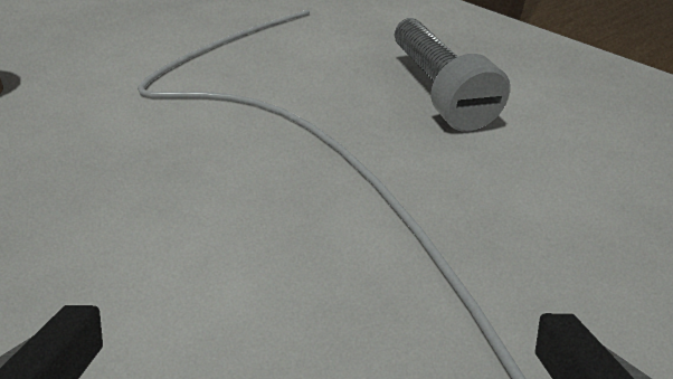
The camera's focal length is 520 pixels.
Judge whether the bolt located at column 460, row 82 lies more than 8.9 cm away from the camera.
yes

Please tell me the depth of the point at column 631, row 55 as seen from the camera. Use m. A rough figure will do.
The point at column 631, row 55 sits about 2.40 m away.

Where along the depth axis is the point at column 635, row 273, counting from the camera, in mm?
Estimated at 165 mm.

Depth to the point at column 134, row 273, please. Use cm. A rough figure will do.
15 cm or so.

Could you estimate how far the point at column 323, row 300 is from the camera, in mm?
Somewhere near 149 mm.

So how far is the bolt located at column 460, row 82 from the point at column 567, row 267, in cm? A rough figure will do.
~8 cm

